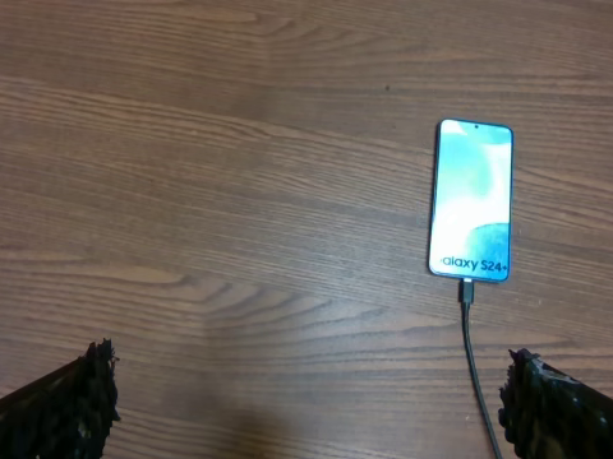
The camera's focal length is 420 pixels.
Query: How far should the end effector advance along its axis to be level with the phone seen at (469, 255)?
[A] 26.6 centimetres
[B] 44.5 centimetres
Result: [A]
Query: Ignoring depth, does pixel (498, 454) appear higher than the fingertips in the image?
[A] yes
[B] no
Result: [B]
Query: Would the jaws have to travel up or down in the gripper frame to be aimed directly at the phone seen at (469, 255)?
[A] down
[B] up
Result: [A]
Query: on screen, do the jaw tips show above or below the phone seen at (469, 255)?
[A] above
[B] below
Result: [B]
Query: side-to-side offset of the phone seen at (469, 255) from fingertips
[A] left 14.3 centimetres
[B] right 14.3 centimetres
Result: [B]
